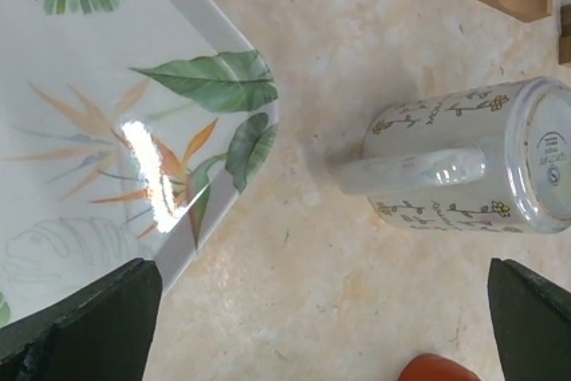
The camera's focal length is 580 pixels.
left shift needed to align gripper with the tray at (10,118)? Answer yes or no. Yes.
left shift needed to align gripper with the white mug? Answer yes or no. No.
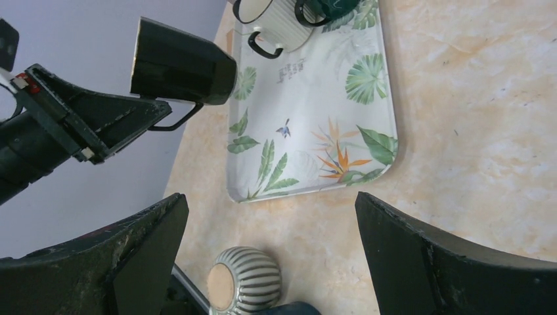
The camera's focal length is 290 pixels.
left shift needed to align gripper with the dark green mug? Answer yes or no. No.
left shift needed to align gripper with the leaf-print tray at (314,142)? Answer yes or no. No.
